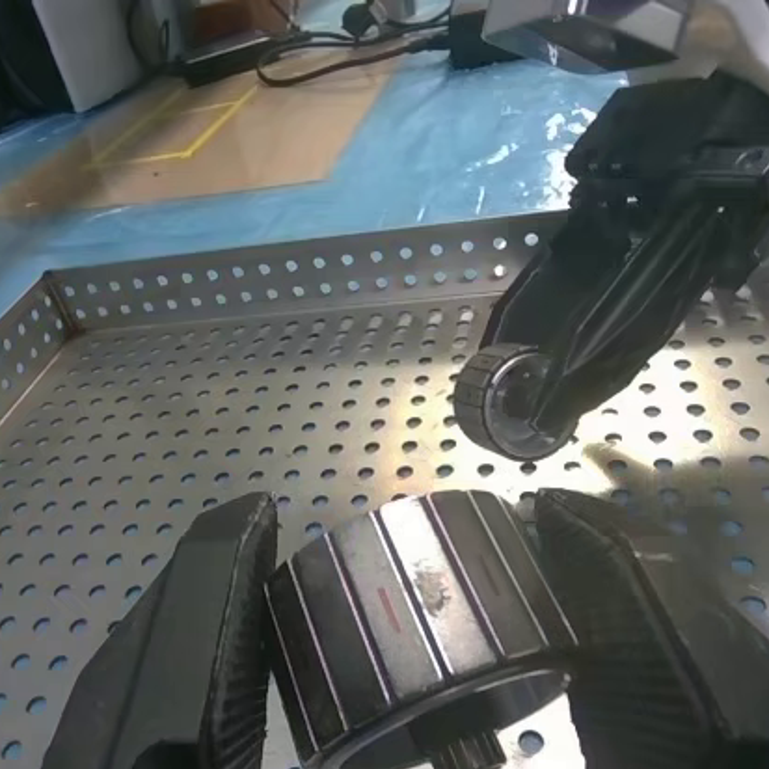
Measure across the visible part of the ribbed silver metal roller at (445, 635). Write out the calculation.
Actual size ≈ 3.4 cm
Edges: (285, 708), (548, 589)
Apparent size = √((548 − 285)² + (708 − 589)²) = 289 px
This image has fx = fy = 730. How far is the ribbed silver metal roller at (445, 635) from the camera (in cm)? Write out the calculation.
Distance = focal length × actual size ÷ apparent size = 730 × 3.4 ÷ 289 = 8.6 cm
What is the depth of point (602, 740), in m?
0.081
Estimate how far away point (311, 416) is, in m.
0.311
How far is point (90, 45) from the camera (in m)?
0.876
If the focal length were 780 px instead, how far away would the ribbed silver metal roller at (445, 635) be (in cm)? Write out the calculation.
Distance = focal length × actual size ÷ apparent size = 780 × 3.4 ÷ 289 = 9.2 cm
